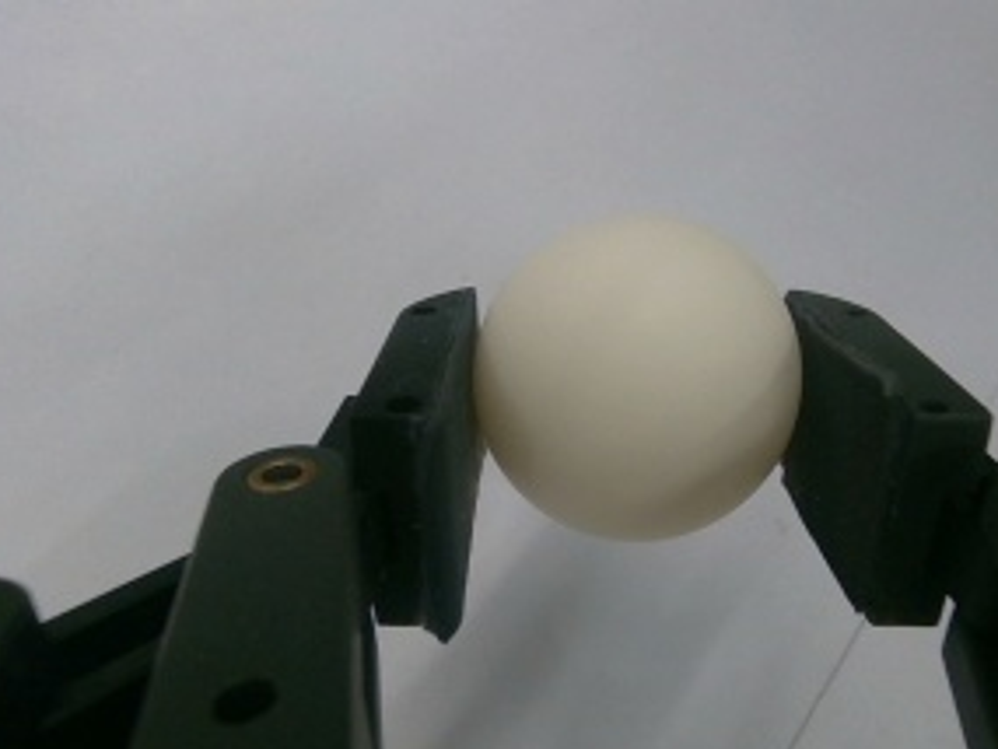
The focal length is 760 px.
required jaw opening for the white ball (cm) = 4.1
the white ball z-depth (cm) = 8.5
